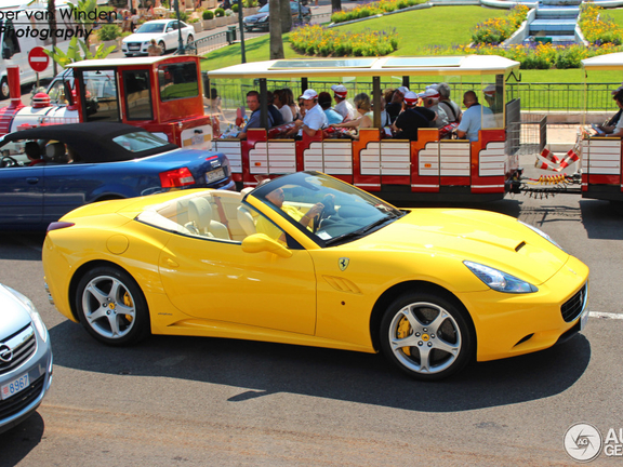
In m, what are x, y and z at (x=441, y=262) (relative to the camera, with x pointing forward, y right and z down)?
(4.87, 0.89, 0.20)

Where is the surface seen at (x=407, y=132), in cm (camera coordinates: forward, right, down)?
(1027, 139, -146)

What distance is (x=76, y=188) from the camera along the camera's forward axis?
353 inches

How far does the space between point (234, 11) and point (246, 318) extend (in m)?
55.5

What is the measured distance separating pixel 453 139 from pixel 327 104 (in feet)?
8.25

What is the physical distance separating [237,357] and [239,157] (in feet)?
20.0

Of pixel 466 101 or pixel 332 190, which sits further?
pixel 466 101

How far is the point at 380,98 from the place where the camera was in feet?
34.4

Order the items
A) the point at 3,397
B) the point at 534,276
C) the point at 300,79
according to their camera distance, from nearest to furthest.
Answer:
1. the point at 3,397
2. the point at 534,276
3. the point at 300,79

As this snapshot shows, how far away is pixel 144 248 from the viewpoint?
570cm

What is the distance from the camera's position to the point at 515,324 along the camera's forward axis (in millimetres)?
4709

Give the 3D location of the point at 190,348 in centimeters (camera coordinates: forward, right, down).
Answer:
(593, -101, 96)

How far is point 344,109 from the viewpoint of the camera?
37.9ft

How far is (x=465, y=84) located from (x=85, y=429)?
7.55 m

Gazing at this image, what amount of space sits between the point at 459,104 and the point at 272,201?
259 inches

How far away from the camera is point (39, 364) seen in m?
4.48

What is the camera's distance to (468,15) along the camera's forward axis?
36.7 metres

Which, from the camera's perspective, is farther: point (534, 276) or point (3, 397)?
point (534, 276)

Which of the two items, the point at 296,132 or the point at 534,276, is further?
the point at 296,132

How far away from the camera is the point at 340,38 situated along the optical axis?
30842 millimetres

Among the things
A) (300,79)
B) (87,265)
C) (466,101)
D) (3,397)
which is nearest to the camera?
(3,397)

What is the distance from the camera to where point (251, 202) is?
5555 millimetres

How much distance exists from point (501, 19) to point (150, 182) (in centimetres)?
2544
